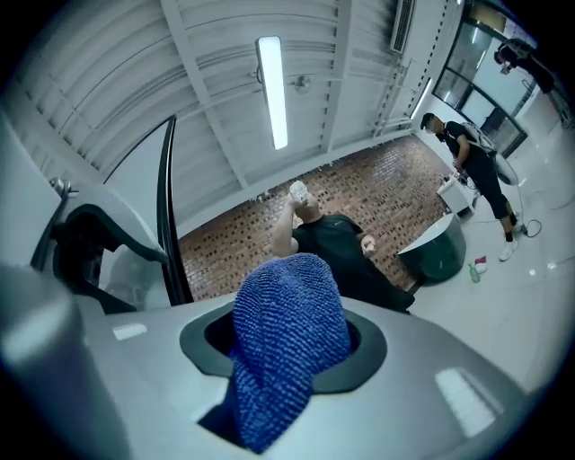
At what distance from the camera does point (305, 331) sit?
0.056m

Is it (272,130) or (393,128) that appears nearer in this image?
(272,130)

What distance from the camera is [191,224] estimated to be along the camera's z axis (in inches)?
66.59

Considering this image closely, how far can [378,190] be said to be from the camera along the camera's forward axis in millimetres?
1699

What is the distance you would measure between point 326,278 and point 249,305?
0.048 meters

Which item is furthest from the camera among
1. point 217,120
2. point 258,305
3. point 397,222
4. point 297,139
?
point 297,139

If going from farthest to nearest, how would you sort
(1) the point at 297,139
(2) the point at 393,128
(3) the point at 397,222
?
(2) the point at 393,128
(1) the point at 297,139
(3) the point at 397,222

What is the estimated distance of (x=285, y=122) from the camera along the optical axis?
1.106 meters

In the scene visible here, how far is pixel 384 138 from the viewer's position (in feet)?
7.161

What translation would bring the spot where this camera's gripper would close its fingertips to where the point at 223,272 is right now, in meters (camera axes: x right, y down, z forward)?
(-0.693, 0.454, 1.314)

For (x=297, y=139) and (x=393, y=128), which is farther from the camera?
(x=393, y=128)

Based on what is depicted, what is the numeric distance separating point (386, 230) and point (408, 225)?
1.294 feet

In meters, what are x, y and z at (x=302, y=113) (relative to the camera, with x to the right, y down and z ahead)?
(0.229, -1.507, 1.465)

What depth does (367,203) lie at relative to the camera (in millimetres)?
1617

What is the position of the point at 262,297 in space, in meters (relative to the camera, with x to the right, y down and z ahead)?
(-0.012, 0.038, 0.069)

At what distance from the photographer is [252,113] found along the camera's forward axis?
1.211m

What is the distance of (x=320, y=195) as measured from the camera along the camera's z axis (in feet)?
5.629

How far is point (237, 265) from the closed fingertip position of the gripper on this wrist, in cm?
148.0

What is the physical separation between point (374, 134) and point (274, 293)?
3433 mm

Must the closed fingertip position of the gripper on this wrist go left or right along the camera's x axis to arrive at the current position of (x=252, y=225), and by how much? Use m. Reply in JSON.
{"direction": "left", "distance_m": 0.395}

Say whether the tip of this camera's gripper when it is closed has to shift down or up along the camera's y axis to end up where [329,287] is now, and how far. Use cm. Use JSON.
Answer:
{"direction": "up", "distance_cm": 1.9}

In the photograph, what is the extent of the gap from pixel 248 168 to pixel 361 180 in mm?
1660

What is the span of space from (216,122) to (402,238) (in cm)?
247.7

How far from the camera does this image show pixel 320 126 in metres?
1.765

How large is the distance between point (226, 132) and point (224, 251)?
4.468 feet

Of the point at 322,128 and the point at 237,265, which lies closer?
the point at 237,265

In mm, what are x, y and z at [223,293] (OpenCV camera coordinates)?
(-677, 718, 1331)
